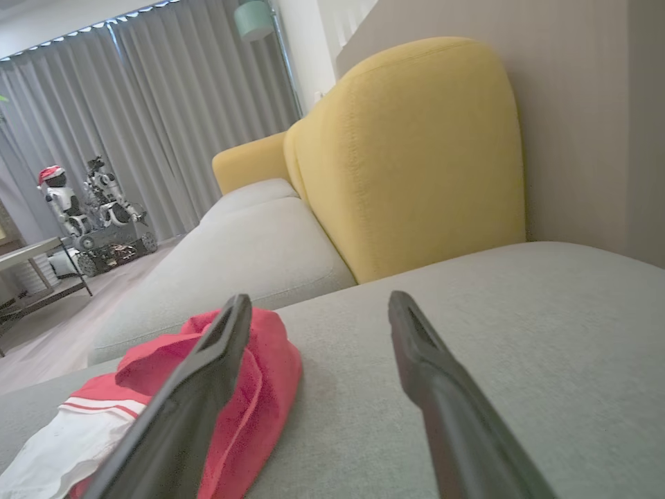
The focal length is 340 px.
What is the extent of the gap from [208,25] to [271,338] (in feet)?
12.869

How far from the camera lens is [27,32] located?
9.879 feet

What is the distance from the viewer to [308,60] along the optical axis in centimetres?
233.1

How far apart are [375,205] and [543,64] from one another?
12.42 inches

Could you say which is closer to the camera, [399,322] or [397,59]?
[399,322]

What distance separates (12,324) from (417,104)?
281.3 centimetres

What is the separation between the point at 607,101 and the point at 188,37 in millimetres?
3806

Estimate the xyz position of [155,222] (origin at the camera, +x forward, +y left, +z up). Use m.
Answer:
(3.637, 1.922, 0.290)

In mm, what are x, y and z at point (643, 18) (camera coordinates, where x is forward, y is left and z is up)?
(397, -349, 260)

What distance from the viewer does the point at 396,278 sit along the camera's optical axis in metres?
0.488

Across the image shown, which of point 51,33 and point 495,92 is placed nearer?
point 495,92

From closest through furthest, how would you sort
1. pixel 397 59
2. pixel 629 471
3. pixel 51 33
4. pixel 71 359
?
pixel 629 471, pixel 397 59, pixel 71 359, pixel 51 33

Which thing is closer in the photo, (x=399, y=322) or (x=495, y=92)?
(x=399, y=322)

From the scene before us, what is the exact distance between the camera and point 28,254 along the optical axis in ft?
5.944

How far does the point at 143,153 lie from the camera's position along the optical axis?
347.0cm

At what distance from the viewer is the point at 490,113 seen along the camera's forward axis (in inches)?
21.78

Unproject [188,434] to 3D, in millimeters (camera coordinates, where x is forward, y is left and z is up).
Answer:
(65, 30, -38)

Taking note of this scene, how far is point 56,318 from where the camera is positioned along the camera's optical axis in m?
2.028

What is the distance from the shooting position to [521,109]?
594 millimetres

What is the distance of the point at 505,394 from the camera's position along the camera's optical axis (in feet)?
0.793

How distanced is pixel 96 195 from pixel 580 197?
144.85 inches

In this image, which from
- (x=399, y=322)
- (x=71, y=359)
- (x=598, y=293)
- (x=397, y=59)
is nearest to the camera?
(x=399, y=322)

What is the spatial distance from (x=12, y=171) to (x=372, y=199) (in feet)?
14.202
